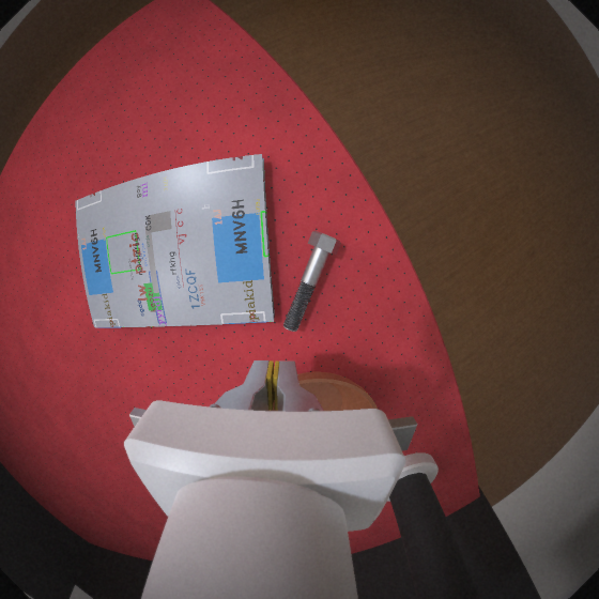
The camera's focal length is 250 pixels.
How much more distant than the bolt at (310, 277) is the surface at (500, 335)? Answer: I'd say 0.955 m.
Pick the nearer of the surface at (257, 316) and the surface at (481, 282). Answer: The surface at (257, 316) is the nearer one.
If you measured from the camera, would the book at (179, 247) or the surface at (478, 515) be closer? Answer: The book at (179, 247) is closest.
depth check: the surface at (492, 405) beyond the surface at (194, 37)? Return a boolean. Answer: True
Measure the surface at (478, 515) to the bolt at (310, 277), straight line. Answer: About 0.601 m.
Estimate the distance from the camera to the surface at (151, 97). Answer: I'd say 0.138 m.
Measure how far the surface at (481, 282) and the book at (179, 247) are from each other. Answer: That's roughly 1.337 m.
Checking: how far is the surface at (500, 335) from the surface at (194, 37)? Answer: 1.675 m
